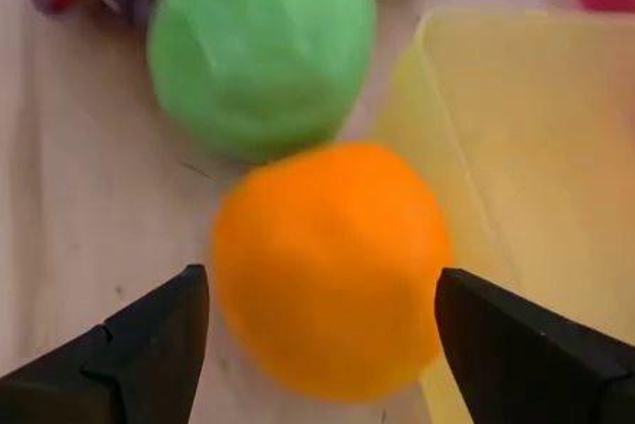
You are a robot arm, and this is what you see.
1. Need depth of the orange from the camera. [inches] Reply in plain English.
Its depth is about 4.3 in.
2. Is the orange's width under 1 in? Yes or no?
no
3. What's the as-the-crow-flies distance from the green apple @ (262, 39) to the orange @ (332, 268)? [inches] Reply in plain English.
My estimate is 2.6 in.
